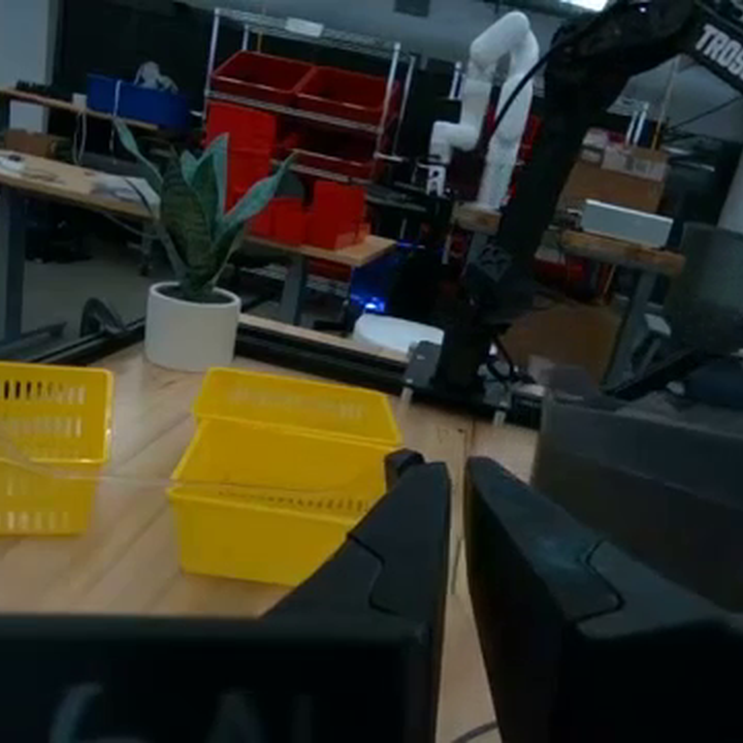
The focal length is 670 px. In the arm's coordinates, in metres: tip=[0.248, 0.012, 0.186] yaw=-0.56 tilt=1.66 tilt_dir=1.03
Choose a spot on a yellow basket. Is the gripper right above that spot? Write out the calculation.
Yellow basket: pixel (279, 473)
Where the gripper would land: below the image
Error right in the image ≈ -0.067 m
Error up in the image ≈ 0.364 m
Image right, in the arm's axes = (cos(yaw), sin(yaw)) = (cos(-0.56), sin(-0.56)) = (0.847, -0.531)
Image up, in the arm's axes = (-sin(yaw), cos(yaw)) = (0.531, 0.847)
Move = error right × image right + error up × image up = -0.067 × (0.847, -0.531) + 0.364 × (0.531, 0.847) = (0.137, 0.344) m
Target = tip + move = (0.248, 0.012) + (0.137, 0.344) = (0.385, 0.356) m
Distance to move = √(0.137² + 0.344²) = 0.370 m
Lined up (within 0.02 m)? 0.370 ≥ 0.02, so no
